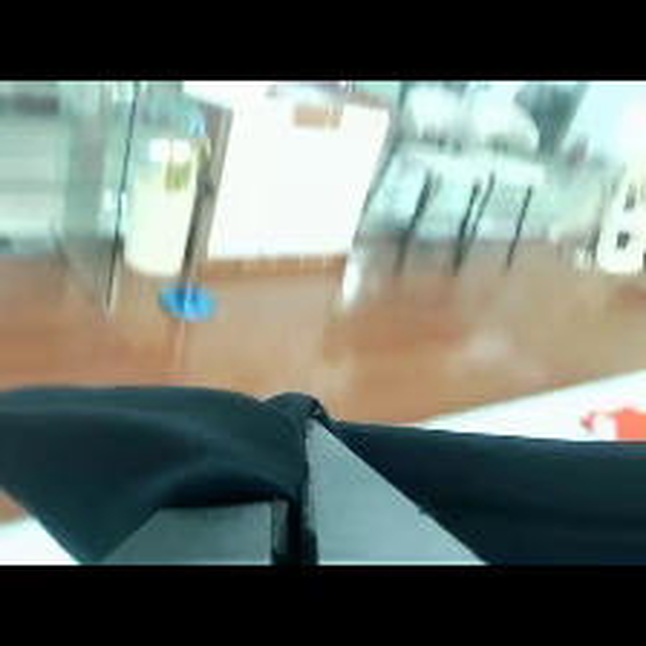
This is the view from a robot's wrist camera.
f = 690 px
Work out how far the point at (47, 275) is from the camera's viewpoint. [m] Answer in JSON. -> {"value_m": 1.35}
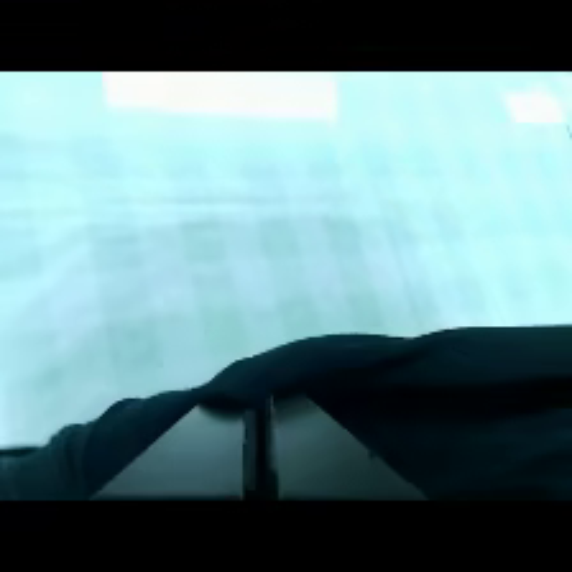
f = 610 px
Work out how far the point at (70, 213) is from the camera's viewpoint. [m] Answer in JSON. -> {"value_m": 0.47}
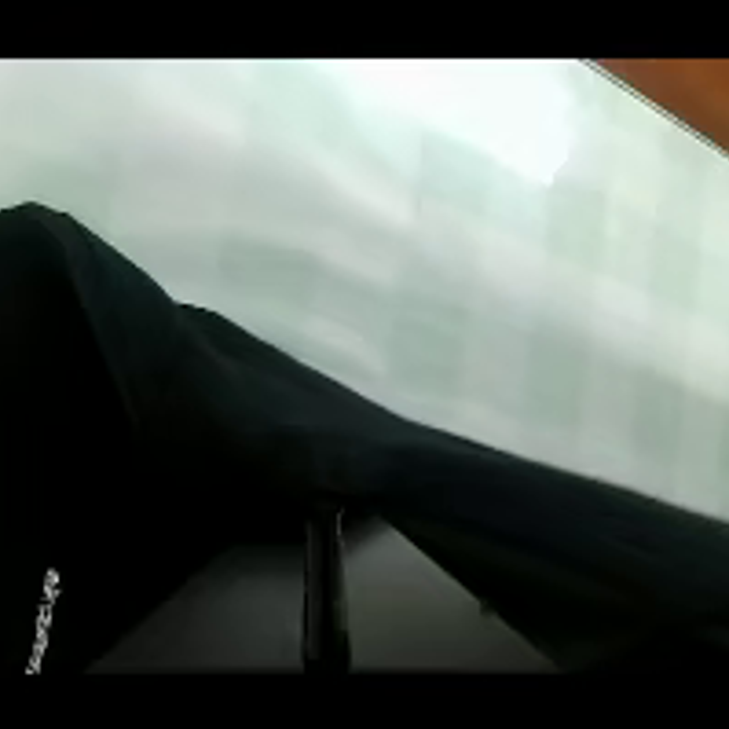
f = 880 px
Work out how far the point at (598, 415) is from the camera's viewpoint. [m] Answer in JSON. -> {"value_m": 0.39}
